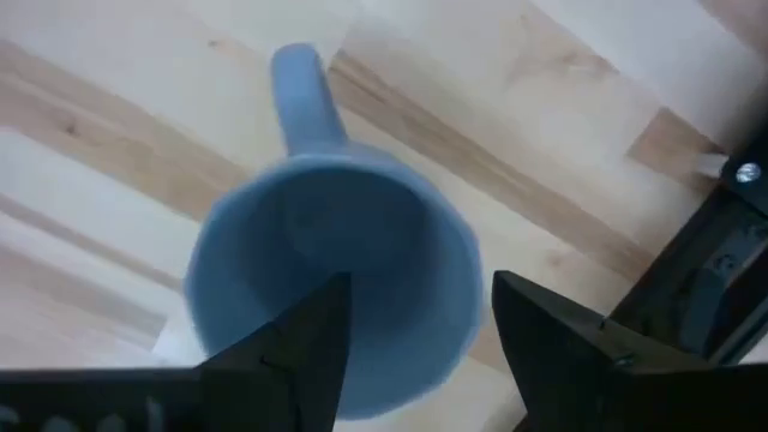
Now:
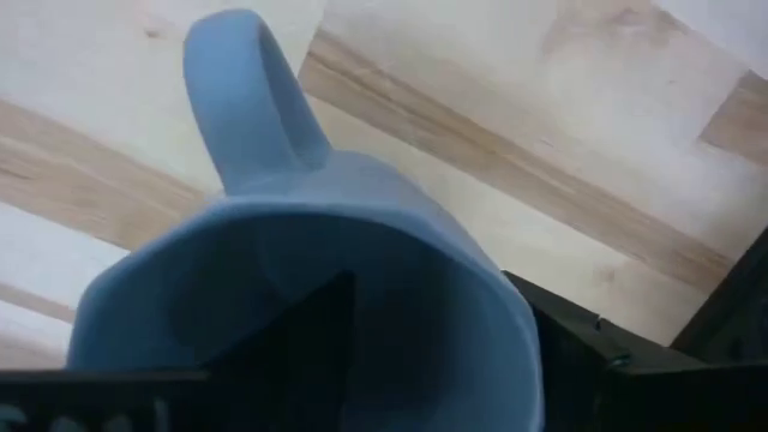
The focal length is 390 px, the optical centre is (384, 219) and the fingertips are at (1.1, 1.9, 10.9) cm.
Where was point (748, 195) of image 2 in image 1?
[666, 204]
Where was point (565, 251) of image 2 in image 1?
[521, 238]
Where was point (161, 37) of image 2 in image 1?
[220, 46]
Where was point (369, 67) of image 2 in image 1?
[376, 81]
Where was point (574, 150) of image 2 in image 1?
[530, 156]
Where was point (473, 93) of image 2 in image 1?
[454, 106]
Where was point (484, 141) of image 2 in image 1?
[460, 144]
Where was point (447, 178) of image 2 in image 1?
[431, 171]
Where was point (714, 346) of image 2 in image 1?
[633, 322]
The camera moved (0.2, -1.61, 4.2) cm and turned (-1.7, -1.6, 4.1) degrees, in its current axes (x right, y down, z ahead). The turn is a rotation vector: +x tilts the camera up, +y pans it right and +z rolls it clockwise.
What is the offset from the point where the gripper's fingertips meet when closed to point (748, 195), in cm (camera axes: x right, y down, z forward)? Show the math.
Same point in image 1: (666, 204)
Lens distortion: small
Corrected for the turn = (666, 204) rotated by (1.7, 1.6, -4.1) degrees = (681, 171)
Parallax in x = 681 - 748 = -67 px
Pixels from centre = 681 - 384 = 297 px
Depth = (focal length * move right - pixels from centre * move ahead) / parallax = (390 * 0.2 - 297 * 4.2) / (-67) = (78 - 1247.4) / (-67) = -1169.4 / (-67) = 17.5 cm
Right of the camera: about 16.5 cm
Down from the camera: about -1.1 cm
From the fingertips = (right, down, depth) - fingertips = (16.5, -1.1, 17.5) - (1.1, 1.9, 10.9) = (15.4, -3.0, 6.6) cm
If I closed now, would that point be between the fingertips? no
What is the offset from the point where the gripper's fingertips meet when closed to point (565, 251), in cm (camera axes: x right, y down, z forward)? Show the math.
Same point in image 1: (521, 238)
Lens distortion: small
Corrected for the turn = (521, 238) rotated by (1.7, 1.6, -4.1) degrees = (534, 216)
Parallax in y = 216 - 251 = -35 px
Pixels from centre = 216 - 219 = -3 px
Depth = (focal length * move down - pixels from centre * move ahead) / parallax = (390 * (-1.61) - (-3) * 4.2) / (-35) = (-627.9 - (-12.6)) / (-35) = -615.3 / (-35) = 17.6 cm
Right of the camera = (x - centre x) * depth / focal length = (565 - 384) * 17.6 / 390 = 8.2 cm
Down from the camera = (y - centre y) * depth / focal length = (251 - 219) * 17.6 / 390 = 1.4 cm
From the fingertips = (right, down, depth) - fingertips = (8.2, 1.4, 17.6) - (1.1, 1.9, 10.9) = (7.1, -0.5, 6.7) cm
If I closed now, would that point be between the fingertips? no
